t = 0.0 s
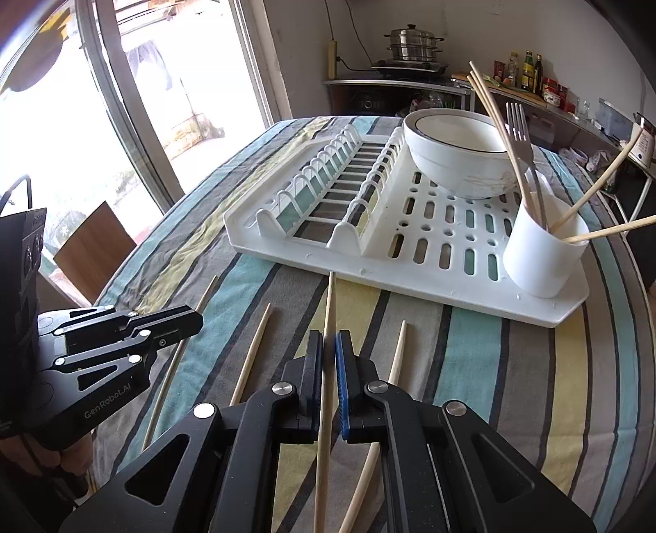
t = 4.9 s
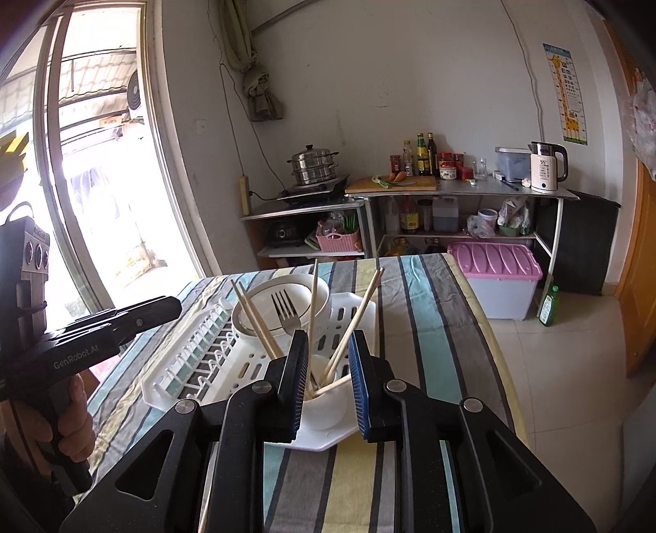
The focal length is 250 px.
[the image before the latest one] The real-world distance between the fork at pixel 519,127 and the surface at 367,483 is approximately 29.2 centimeters.
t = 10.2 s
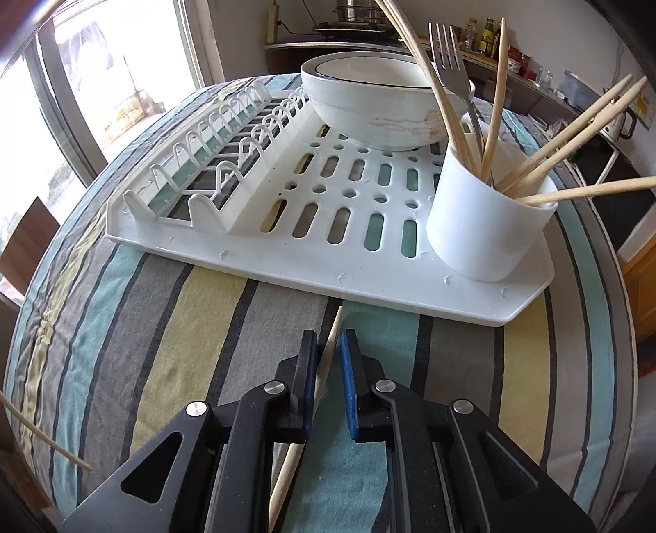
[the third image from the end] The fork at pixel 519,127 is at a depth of 14.2 centimeters.
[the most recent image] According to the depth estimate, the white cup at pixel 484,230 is 10.1 centimeters from the camera.
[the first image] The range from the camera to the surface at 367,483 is 11.2 centimeters.
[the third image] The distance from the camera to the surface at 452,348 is 12.1 centimeters.
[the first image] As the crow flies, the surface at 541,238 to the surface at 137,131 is 104.3 centimeters.
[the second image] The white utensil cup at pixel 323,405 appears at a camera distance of 22.8 centimeters.
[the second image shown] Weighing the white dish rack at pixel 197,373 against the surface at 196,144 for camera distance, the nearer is the white dish rack at pixel 197,373.
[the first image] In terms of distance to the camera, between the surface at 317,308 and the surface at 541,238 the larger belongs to the surface at 317,308.
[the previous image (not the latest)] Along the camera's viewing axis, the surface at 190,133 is 100.7 centimeters out.
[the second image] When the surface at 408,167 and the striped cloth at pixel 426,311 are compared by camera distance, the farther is the surface at 408,167.
